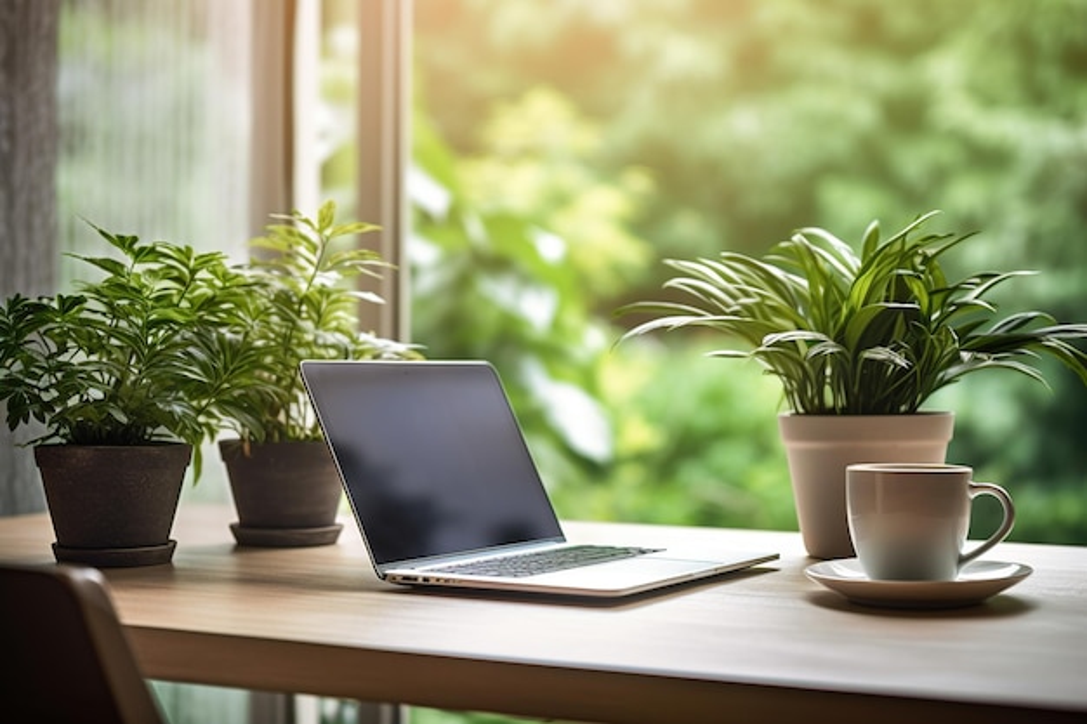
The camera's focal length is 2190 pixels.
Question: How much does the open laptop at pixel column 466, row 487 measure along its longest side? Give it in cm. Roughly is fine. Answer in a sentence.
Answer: Taking its longest dimension, the open laptop at pixel column 466, row 487 measures about 36 cm.

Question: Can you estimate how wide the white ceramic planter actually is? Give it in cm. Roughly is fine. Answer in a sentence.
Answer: The white ceramic planter is approximately 14 cm in width.

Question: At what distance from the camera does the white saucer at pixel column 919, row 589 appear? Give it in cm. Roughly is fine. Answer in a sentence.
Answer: The camera is separated from the white saucer at pixel column 919, row 589 by 143 cm.

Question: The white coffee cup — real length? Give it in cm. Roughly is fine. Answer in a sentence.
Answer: The length of the white coffee cup is about 11 cm.

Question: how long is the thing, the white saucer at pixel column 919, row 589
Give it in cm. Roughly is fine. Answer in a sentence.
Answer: The physical length of the white saucer at pixel column 919, row 589 comes to roughly 15 cm.

